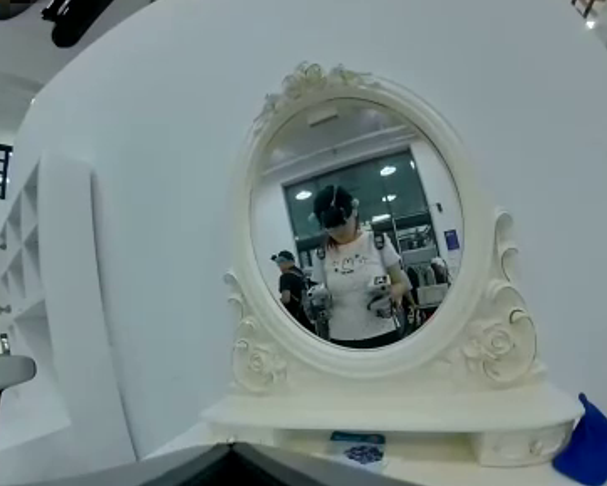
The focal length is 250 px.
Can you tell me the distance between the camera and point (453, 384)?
0.433 metres

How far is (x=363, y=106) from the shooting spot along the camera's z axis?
0.601 meters

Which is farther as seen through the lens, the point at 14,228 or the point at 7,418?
the point at 14,228

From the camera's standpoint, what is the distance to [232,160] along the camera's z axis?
2.296 ft

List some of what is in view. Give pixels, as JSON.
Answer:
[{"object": "oval mirror", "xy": [361, 227]}]

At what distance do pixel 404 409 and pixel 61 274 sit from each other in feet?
3.865

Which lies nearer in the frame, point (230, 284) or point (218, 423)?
point (218, 423)

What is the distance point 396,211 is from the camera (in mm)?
567

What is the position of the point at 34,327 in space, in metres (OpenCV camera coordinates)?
(-1.532, 0.389, 0.883)

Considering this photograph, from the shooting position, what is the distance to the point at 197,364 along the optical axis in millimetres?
648

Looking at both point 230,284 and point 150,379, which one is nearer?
point 230,284

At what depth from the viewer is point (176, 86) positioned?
0.832 meters

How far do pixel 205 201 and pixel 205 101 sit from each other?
347 mm

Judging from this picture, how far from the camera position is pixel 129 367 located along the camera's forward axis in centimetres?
74.7

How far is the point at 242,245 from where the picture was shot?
2.022 feet

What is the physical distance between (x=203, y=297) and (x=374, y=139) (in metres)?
0.587

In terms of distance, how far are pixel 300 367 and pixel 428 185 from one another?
1.562 feet

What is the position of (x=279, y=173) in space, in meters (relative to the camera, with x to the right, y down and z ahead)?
(-0.055, -0.172, 0.645)
